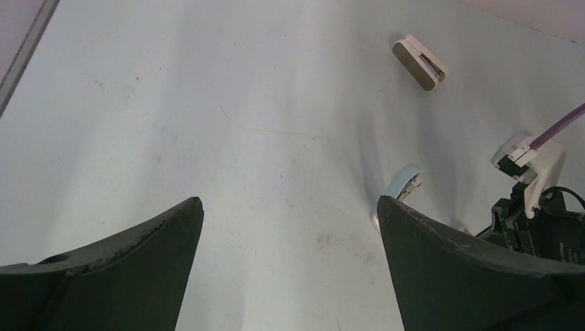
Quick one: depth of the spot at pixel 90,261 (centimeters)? The depth is 7.0 centimeters.
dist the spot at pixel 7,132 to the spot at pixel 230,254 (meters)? I get 0.280 meters.
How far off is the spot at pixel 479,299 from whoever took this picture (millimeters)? About 68 millimeters.
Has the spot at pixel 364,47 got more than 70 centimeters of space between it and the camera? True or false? false
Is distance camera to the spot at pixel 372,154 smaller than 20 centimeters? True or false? false
